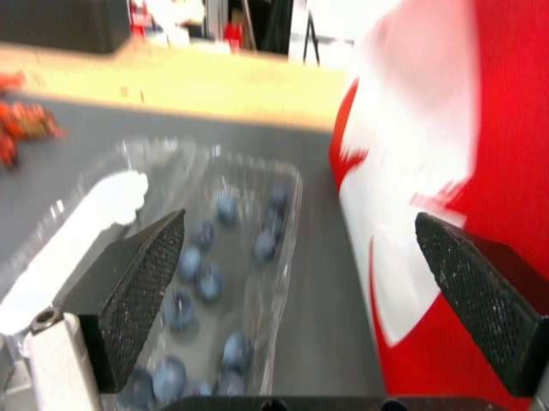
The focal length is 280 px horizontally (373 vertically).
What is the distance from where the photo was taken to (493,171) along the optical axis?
10.5 cm

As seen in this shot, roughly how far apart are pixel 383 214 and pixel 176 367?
0.157 meters

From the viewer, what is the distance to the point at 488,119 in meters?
0.108

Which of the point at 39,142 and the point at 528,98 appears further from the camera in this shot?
the point at 39,142

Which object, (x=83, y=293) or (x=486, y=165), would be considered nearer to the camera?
(x=83, y=293)

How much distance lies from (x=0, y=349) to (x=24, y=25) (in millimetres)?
468

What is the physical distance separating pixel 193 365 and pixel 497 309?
0.593 ft

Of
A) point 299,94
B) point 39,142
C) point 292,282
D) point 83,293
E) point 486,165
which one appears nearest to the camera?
point 83,293

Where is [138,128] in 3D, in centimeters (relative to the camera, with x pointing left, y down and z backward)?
(19.4, -8.4, -38.9)

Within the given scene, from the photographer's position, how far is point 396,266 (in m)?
0.171

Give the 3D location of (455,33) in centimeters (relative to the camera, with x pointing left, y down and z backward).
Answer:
(-8.3, -6.1, -12.7)

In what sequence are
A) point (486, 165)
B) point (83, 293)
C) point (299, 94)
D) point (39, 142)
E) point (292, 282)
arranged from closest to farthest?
point (83, 293) → point (486, 165) → point (292, 282) → point (39, 142) → point (299, 94)

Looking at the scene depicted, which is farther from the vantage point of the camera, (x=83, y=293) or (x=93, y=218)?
(x=93, y=218)

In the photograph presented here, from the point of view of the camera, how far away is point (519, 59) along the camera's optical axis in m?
0.095

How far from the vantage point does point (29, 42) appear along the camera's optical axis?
46.2cm

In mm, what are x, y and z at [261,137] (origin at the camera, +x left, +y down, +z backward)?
(22, -77, -408)

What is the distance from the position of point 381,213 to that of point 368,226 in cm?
2.0

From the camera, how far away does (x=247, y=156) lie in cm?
37.3

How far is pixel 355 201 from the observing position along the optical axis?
0.775 ft

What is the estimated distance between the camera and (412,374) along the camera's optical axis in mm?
155

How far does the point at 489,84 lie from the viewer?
10.7 cm

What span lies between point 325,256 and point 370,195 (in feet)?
0.266

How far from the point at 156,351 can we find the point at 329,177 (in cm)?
24.9
